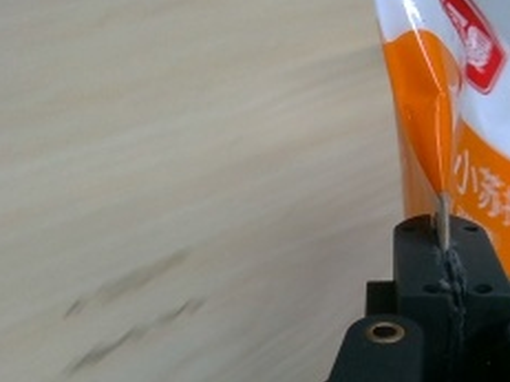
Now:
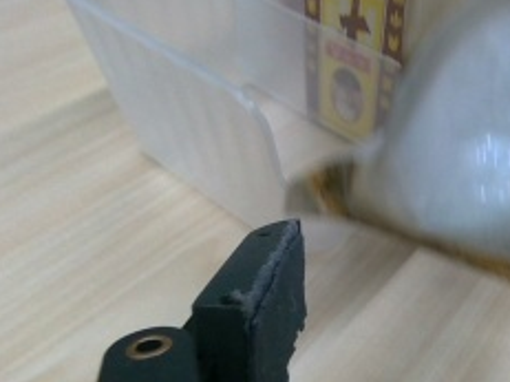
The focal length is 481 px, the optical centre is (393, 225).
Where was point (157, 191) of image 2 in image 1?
hidden
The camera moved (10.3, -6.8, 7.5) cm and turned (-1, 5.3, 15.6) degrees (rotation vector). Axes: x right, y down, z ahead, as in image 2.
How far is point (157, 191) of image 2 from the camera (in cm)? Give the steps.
In image 1: hidden, so can't triangulate
Estimated depth ≈ 23.7 cm
